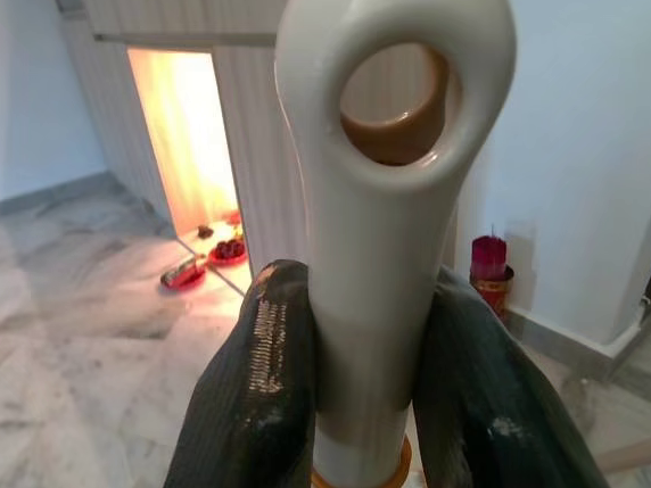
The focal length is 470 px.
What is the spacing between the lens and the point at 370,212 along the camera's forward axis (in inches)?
2.42

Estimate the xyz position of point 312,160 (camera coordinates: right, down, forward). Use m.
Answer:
(-0.002, -0.011, 0.062)

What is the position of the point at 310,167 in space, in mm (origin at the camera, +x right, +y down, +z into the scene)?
(-2, -10, 63)

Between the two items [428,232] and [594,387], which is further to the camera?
[594,387]

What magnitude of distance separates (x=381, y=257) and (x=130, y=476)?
1.03 m

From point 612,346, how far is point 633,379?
4.07 inches

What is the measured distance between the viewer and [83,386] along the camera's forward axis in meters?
1.12

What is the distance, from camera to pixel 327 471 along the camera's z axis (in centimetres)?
9.7

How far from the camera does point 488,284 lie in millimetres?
1022

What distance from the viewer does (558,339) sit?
41.61 inches

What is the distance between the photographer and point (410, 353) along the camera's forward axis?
0.249 feet

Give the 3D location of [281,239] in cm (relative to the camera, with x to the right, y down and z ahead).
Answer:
(-10.0, -1.0, 107.4)

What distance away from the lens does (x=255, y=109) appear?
3.128 ft

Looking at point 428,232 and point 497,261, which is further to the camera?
point 497,261

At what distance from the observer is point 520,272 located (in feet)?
3.56

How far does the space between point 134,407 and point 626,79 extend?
117.9cm

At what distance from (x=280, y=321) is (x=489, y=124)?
0.133ft

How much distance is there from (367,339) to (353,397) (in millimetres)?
15

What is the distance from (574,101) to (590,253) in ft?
0.99

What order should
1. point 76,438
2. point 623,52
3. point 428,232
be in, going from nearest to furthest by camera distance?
point 428,232
point 623,52
point 76,438

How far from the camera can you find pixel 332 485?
9.9cm

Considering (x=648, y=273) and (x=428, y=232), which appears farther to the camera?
(x=648, y=273)

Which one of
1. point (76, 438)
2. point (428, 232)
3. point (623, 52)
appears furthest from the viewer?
point (76, 438)
